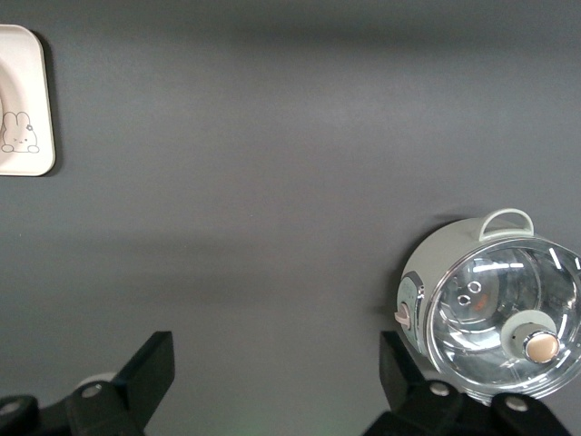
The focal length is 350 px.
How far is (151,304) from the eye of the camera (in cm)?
61.2

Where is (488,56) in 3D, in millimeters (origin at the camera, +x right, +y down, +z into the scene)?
(295, -245, 524)

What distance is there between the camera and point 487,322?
0.55m

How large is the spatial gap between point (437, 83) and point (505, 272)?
12.18 inches

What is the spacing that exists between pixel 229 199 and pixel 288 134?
14.0cm

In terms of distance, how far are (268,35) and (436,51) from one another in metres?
0.25

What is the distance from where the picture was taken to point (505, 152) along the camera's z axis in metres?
0.55

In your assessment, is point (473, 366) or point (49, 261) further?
point (49, 261)

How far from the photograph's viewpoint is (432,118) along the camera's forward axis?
0.54 meters

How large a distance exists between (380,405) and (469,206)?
39.6cm

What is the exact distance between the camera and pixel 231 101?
1.772ft

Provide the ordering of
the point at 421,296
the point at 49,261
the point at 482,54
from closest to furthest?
the point at 421,296
the point at 482,54
the point at 49,261

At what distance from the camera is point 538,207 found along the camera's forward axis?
0.57m

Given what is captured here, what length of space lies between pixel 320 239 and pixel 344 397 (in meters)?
0.31

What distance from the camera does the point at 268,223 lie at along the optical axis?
0.58 meters

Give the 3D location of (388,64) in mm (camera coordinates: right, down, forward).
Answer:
(144, -234, 527)

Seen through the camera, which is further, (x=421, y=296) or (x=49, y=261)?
(x=49, y=261)

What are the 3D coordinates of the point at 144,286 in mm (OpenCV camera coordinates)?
(-256, 116, 605)

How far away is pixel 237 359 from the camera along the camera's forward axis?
0.63m

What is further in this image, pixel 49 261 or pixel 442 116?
pixel 49 261

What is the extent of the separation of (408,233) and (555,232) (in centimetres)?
24.5

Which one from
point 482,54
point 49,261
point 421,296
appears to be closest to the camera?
point 421,296

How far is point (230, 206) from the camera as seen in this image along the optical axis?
57.4cm
